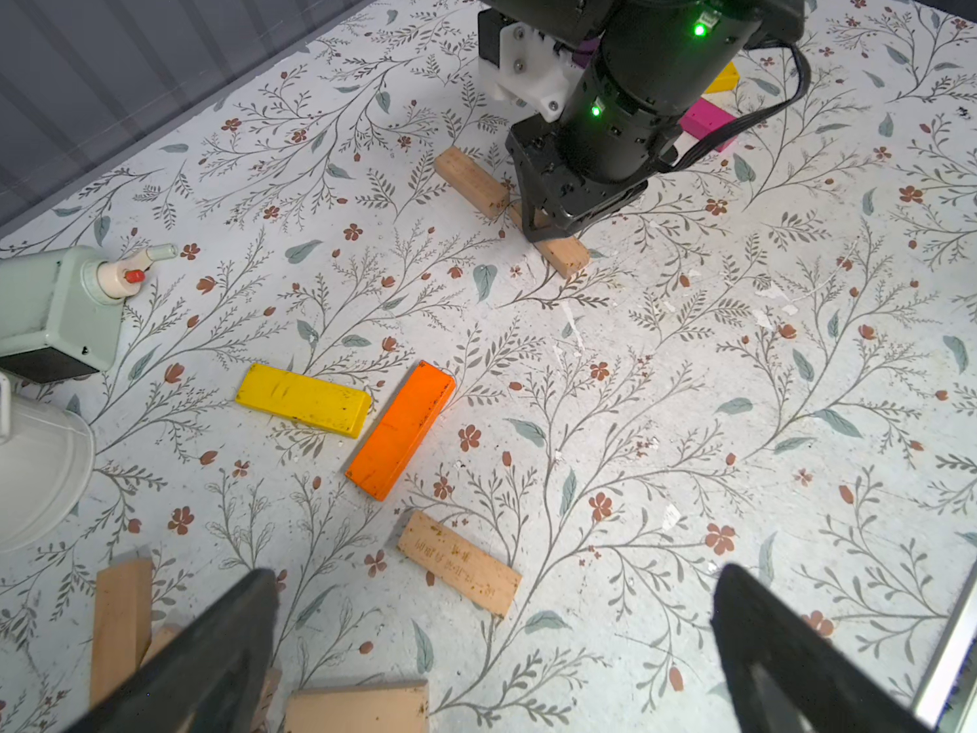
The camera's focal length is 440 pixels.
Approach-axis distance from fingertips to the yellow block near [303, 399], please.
Something like 7.6 inches.

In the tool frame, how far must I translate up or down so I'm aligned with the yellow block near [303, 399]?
Shift 3.4 inches down.

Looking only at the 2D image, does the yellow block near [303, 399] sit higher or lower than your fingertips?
In the 2D image, the yellow block near [303, 399] appears higher than the fingertips.

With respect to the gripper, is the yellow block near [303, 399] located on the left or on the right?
I'm going with left.

